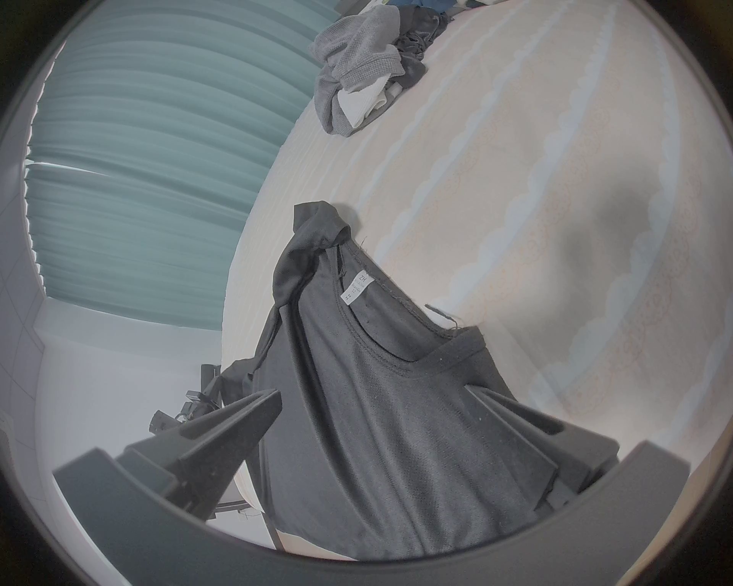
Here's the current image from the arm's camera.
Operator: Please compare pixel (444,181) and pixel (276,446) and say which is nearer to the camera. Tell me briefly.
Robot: Going with pixel (444,181).
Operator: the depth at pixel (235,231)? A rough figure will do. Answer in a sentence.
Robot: I'd say 56 inches.
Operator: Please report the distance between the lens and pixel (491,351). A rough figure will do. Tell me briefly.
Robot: Close to 4 inches.
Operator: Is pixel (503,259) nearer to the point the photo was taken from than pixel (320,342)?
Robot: Yes.
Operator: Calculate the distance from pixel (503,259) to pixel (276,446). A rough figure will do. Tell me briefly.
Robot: ~16 inches
